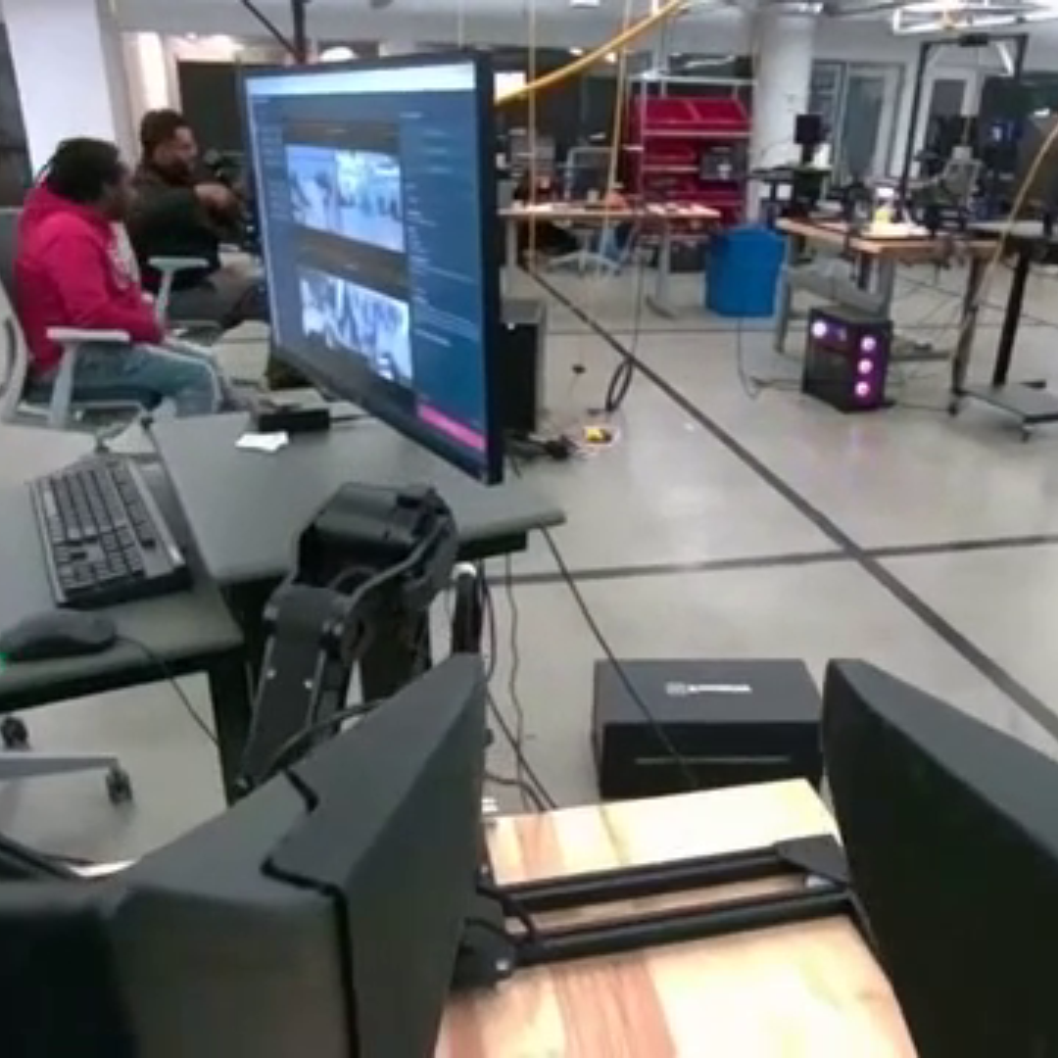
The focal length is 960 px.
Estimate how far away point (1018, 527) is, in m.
3.86
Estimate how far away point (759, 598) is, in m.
3.25
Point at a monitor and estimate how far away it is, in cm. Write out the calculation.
Location: (371, 130)
Edge pixels: (368, 62), (378, 414)
Apparent size = sqrt((378 - 368)^2 + (414 - 62)^2) = 352 px
True size ≈ 40.9 cm
Distance from the camera = focal length * true size / apparent size = 960 * 40.9 / 352 = 111.5 cm
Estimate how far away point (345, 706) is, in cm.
54.1
